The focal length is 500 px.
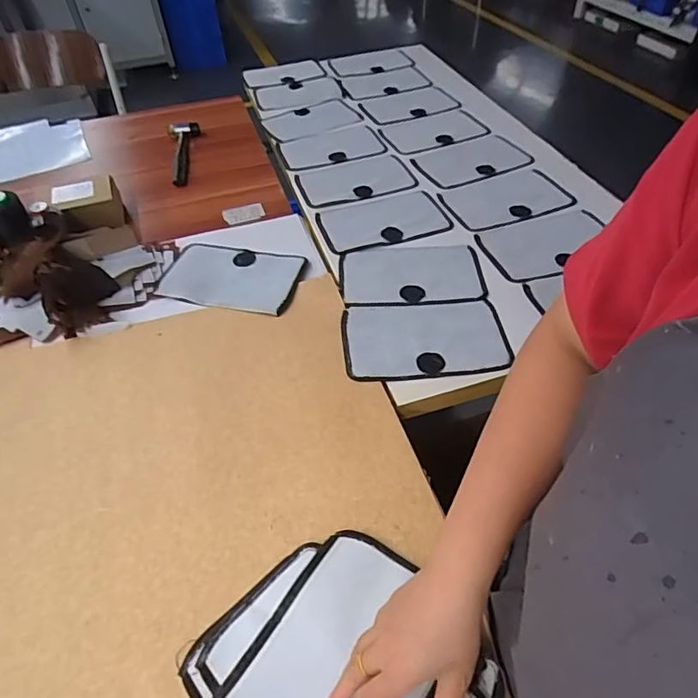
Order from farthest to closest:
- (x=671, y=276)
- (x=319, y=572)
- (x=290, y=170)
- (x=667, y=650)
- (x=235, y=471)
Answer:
1. (x=290, y=170)
2. (x=235, y=471)
3. (x=319, y=572)
4. (x=671, y=276)
5. (x=667, y=650)

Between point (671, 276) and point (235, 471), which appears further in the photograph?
point (235, 471)

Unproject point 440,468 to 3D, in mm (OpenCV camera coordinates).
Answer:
(130, 170, 715)

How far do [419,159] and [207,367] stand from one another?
2.064 feet

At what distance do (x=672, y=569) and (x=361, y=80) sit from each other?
132.6 cm

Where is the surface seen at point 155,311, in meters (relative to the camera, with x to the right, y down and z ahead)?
(-0.290, -0.056, 0.755)

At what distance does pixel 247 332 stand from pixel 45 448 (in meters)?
0.287

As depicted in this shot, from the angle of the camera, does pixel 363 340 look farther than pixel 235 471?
Yes

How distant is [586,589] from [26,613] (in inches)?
20.38

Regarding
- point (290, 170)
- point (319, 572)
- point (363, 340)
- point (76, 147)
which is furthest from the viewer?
point (76, 147)

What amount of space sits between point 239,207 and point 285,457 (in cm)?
52.8

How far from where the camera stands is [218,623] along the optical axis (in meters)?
0.473

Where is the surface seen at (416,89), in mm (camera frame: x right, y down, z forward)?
(161, -622, 1208)

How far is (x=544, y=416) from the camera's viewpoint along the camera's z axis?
0.359m

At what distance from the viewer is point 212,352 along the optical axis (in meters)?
0.694

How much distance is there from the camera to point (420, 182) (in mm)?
948

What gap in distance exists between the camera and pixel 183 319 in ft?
2.443

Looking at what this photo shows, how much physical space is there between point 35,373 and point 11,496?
180mm

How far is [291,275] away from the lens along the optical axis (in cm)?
79.5

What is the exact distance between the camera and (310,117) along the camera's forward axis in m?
1.156

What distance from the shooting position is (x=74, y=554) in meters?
0.524

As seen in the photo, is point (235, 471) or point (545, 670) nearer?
point (545, 670)

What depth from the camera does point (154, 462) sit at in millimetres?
594
